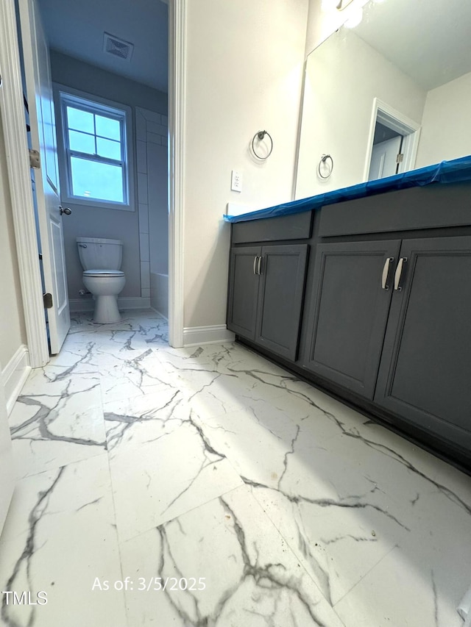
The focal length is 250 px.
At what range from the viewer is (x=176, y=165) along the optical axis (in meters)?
1.42

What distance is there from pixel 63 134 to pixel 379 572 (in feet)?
11.5

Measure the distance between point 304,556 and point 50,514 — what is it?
55cm

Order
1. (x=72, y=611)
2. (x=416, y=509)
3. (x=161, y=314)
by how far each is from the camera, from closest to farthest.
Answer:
(x=72, y=611) → (x=416, y=509) → (x=161, y=314)

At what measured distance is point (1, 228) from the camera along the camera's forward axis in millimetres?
1042

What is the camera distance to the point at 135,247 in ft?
9.14

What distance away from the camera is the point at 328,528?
557mm

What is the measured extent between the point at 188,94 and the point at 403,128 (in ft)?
3.90

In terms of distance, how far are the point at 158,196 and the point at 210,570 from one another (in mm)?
3070

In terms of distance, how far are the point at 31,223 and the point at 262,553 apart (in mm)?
1543

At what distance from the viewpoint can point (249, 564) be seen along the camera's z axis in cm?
48

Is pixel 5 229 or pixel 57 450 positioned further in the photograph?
pixel 5 229

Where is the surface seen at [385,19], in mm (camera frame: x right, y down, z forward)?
(812, -1589, 1350)

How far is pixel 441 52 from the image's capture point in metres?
1.17

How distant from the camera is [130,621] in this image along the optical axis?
0.40 m

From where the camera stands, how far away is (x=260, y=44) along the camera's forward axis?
1.52m

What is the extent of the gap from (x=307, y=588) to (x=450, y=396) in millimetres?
594

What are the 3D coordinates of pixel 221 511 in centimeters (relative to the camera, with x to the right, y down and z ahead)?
(-3, 46, 58)

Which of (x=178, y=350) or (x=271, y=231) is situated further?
(x=178, y=350)

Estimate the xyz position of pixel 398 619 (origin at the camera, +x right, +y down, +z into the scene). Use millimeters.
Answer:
(271, 509, 416)

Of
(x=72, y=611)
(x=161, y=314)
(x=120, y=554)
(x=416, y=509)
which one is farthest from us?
(x=161, y=314)

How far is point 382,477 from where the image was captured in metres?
0.70
